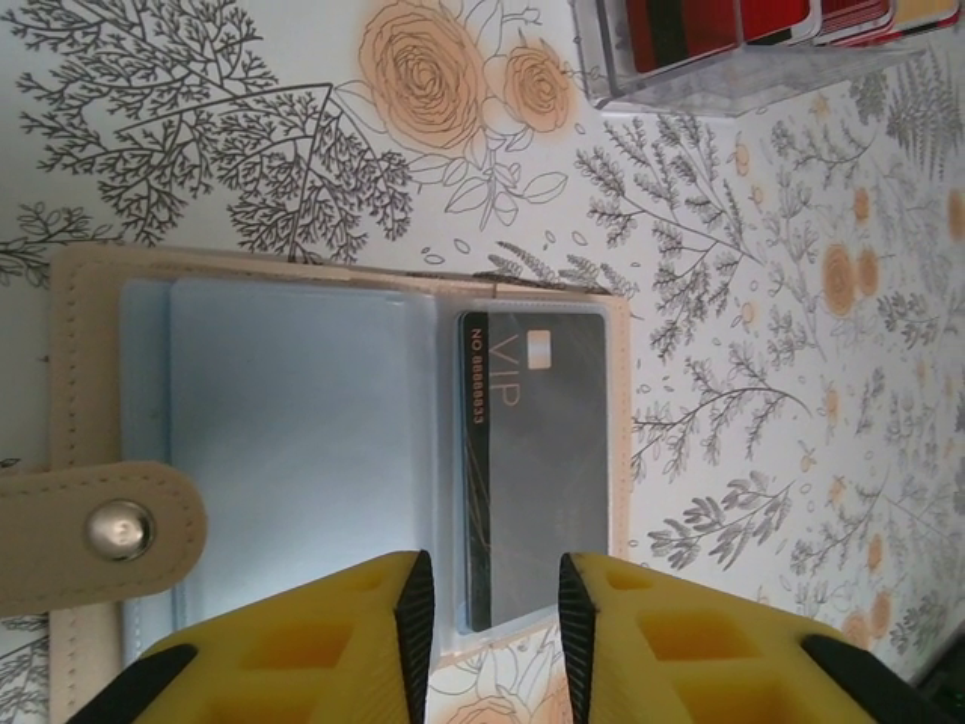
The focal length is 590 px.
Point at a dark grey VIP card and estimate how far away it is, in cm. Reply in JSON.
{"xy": [534, 365], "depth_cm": 16.7}
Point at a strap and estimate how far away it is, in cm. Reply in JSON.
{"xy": [115, 531], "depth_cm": 9.1}
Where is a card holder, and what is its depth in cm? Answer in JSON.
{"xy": [88, 279], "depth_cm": 11.2}
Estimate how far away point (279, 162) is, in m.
0.135
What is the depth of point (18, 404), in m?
0.106
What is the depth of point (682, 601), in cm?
7.1
